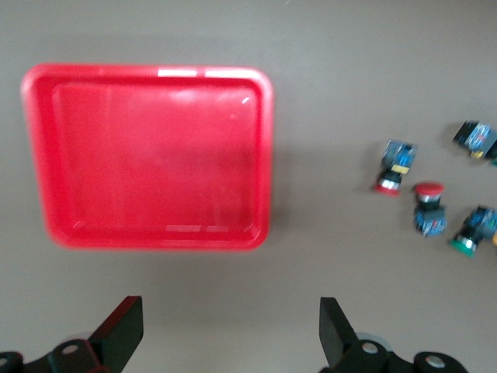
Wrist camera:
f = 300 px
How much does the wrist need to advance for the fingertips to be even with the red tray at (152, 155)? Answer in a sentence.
Along the tool axis, the red tray at (152, 155) sits beyond the tool tip by 29.3 centimetres.
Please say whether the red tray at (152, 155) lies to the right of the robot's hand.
no
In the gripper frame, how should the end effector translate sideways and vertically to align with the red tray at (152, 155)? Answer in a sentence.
The in-plane displacement from the gripper axis to the red tray at (152, 155) amounts to 13.7 centimetres left and 8.9 centimetres up.
